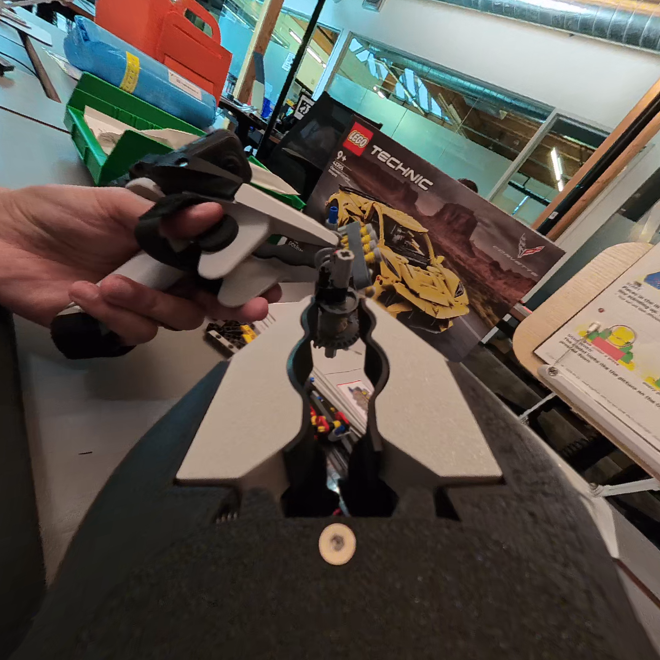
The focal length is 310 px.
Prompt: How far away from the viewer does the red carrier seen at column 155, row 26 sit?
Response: Roughly 99.5 cm from the viewpoint.

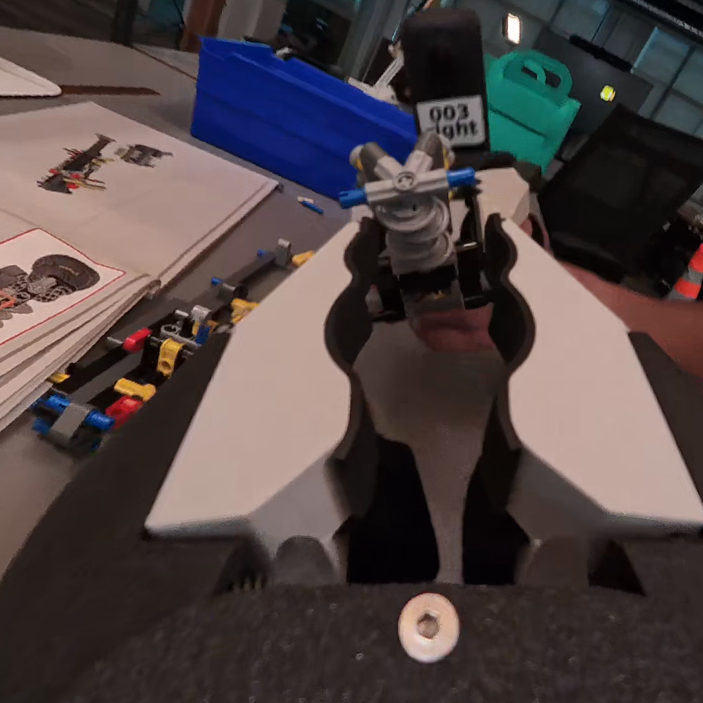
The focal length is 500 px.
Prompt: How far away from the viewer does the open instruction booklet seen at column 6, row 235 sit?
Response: Roughly 28.6 cm from the viewpoint.

